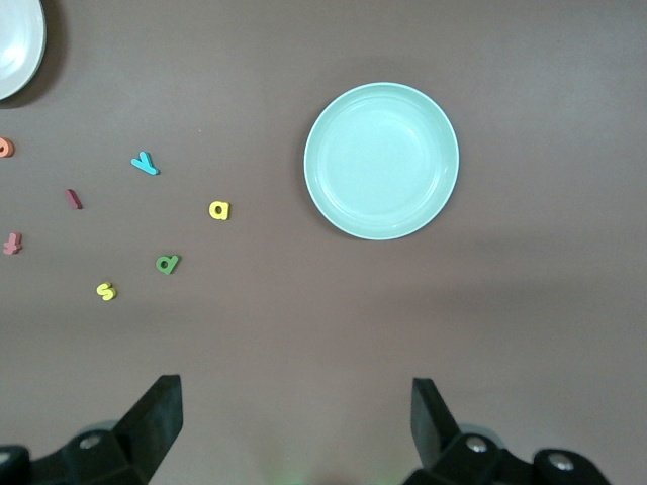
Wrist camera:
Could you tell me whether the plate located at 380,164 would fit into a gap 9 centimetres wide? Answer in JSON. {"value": false}
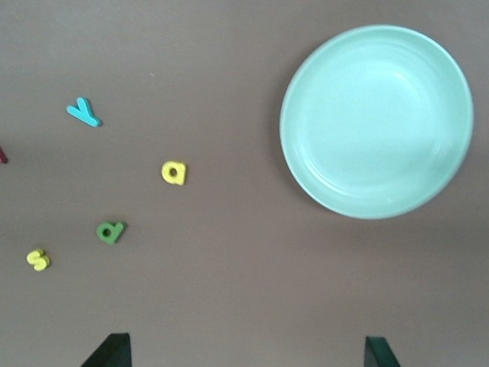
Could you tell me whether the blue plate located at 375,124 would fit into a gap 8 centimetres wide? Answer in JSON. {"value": false}
